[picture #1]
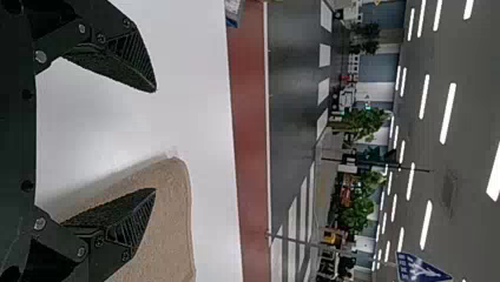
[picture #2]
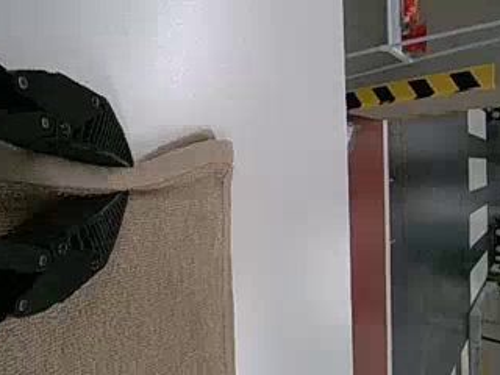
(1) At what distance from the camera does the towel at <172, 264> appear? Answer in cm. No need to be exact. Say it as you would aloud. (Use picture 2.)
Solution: twenty-three centimetres
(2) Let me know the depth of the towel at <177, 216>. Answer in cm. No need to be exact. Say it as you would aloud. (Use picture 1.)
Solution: thirty-four centimetres
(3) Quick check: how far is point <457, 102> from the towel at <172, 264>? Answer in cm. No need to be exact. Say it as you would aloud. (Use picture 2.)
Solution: two hundred twenty-five centimetres
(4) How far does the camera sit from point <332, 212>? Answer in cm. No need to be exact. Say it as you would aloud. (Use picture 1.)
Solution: one thousand thirty-two centimetres
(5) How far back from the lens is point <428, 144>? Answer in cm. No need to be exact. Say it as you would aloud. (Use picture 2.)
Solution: three hundred seventy-six centimetres
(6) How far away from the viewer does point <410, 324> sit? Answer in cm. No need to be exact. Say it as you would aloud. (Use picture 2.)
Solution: three hundred twenty-five centimetres
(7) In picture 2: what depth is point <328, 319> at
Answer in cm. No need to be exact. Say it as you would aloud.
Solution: thirty-eight centimetres
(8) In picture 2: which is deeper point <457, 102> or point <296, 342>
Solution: point <457, 102>
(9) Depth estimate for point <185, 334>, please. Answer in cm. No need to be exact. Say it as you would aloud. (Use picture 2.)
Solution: twenty-three centimetres
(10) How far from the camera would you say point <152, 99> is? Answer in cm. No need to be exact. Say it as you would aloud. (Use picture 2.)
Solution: twenty-one centimetres
